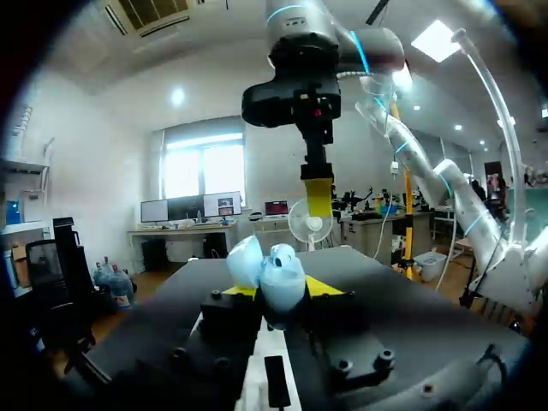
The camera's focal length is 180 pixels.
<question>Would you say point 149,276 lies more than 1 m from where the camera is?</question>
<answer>yep</answer>
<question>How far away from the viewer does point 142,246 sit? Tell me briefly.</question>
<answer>Along the camera's viewing axis, point 142,246 is 2.2 m out.</answer>
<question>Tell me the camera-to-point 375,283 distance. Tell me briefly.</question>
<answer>Point 375,283 appears at a camera distance of 0.4 m.</answer>
